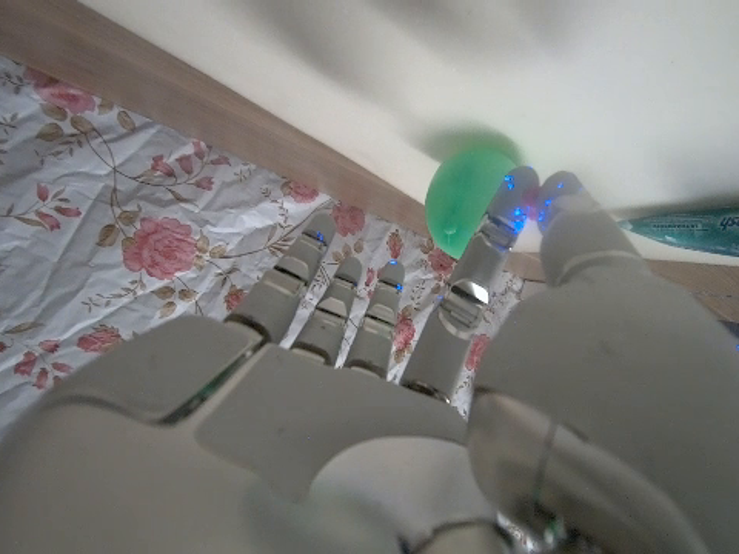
the spot at <545, 106> camera distance (metres): 0.18
the spot at <445, 225> camera distance (metres): 0.23
the spot at <214, 236> camera distance (metres): 0.51
the spot at <562, 90> camera distance (metres): 0.16
the spot at <290, 85> camera distance (metres): 0.24
the spot at <673, 220> camera distance (metres): 0.23
real distance the spot at <290, 85> to the spot at <214, 236> (metres): 0.33
